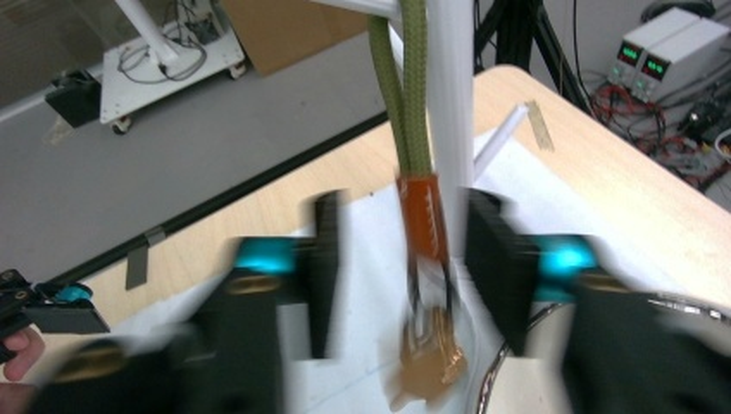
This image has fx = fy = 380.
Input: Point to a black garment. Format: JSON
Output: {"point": null}
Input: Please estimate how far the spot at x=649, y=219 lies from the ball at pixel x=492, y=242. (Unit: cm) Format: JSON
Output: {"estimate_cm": null}
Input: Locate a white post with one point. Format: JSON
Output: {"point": [450, 130]}
